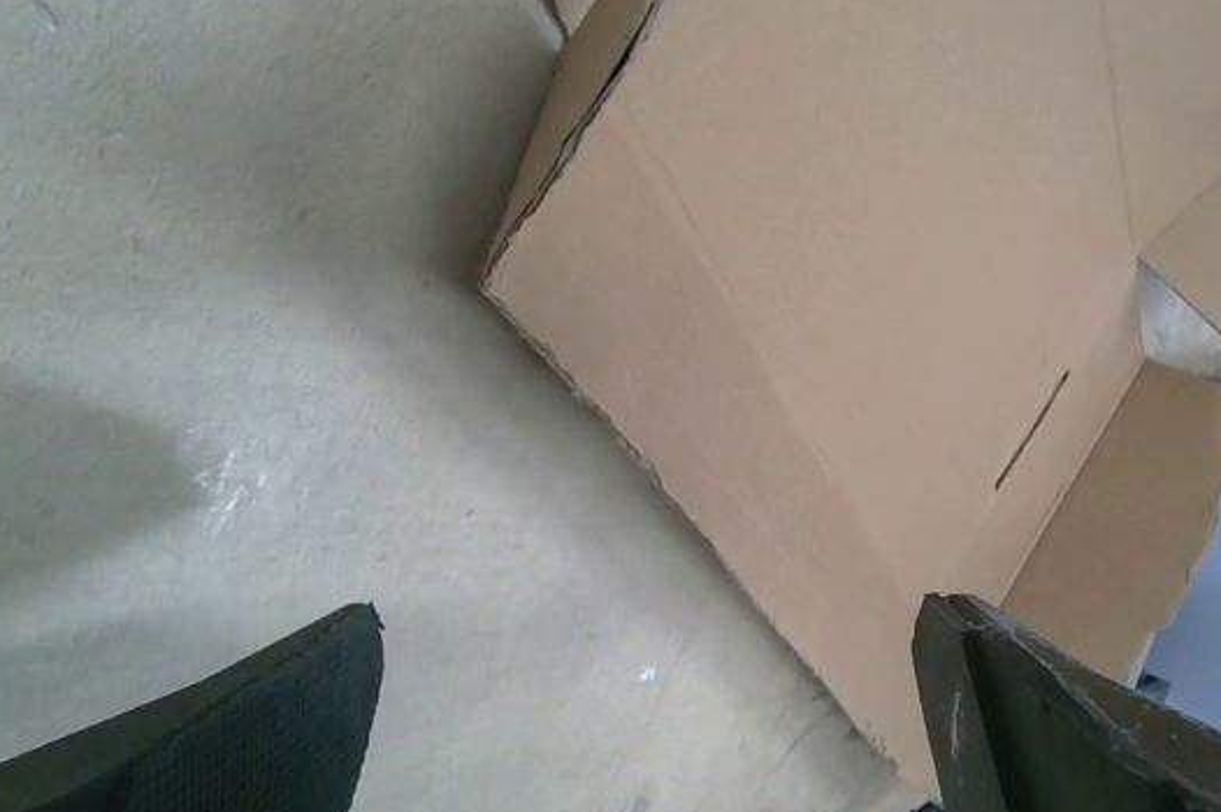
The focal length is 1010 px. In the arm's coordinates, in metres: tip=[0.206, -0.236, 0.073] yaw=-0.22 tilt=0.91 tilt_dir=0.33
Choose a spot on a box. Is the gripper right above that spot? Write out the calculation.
Box: pixel (915, 91)
Where the gripper would land: (419, 477)
Gap right in the image ≈ 0.154 m
Gap up in the image ≈ 0.062 m
Image right, in the arm's axes = (cos(yaw), sin(yaw)) = (cos(-0.22), sin(-0.22)) = (0.976, -0.218)
Image up, in the arm's axes = (-sin(yaw), cos(yaw)) = (0.218, 0.976)
Move = gap right · image right + gap up · image up = 0.154 · (0.976, -0.218) + 0.062 · (0.218, 0.976) = (0.164, 0.027) m
Target = tip + move = (0.206, -0.236) + (0.164, 0.027) = (0.370, -0.209) m
Distance to move = √(0.164² + 0.027²) = 0.166 m
Lined up (within 0.02 m)? 0.166 ≥ 0.02, so no
